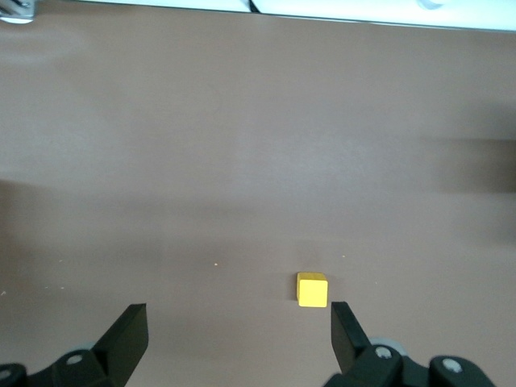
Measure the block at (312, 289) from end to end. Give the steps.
True span ≈ 6.4 cm
Endpoints: (312, 272), (312, 307)
Span in pixels = 307 - 272 = 35 px
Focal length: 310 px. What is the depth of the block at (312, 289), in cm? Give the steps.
Depth = focal length × true span / span in pixels = 310 × 6.4 / 35 = 56.7 cm
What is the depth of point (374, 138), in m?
0.588
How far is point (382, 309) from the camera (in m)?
0.602
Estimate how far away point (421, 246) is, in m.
0.594
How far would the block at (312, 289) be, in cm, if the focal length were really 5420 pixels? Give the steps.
Depth = focal length × true span / span in pixels = 5420 × 6.4 / 35 = 991.1 cm
